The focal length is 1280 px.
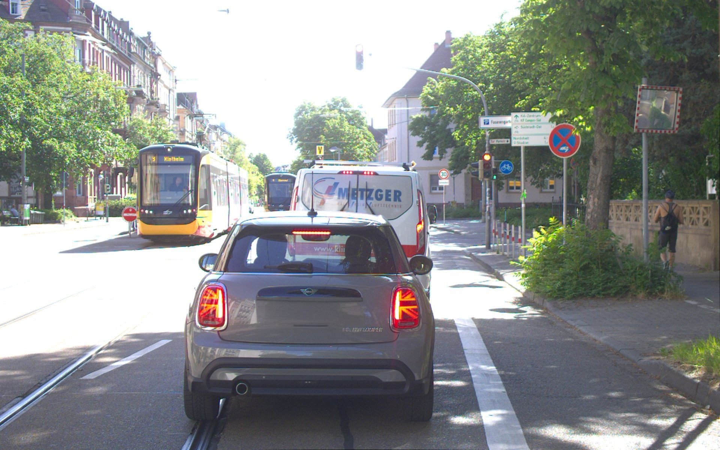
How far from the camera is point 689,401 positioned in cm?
1064

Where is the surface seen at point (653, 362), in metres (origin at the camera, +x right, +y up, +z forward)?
(2.91, -1.38, 12.61)

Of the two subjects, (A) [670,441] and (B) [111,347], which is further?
(B) [111,347]

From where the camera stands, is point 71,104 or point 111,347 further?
point 71,104

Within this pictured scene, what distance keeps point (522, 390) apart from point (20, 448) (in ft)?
14.8

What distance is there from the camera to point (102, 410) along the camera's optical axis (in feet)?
30.8

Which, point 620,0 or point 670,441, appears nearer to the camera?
point 670,441

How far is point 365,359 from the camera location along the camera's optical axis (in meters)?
8.24

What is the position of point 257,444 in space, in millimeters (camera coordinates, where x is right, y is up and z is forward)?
(-632, -1406, 8096)

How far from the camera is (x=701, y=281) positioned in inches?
917

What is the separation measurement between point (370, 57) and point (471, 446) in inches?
1307

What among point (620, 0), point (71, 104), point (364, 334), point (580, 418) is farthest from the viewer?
point (71, 104)

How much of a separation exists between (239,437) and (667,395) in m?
4.20

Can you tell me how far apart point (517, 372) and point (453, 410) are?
8.59ft

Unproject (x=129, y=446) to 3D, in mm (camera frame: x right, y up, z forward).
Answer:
(-1413, -1391, 7945)

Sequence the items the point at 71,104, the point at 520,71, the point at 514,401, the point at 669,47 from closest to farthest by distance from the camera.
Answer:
the point at 514,401 < the point at 669,47 < the point at 520,71 < the point at 71,104

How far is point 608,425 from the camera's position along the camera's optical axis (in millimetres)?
9228

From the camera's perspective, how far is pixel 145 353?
12.8 m

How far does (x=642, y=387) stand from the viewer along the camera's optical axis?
11166 millimetres

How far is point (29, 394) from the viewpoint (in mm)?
10161

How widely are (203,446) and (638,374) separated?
540cm

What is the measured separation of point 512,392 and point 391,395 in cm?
259

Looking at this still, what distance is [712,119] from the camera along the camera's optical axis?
962 inches
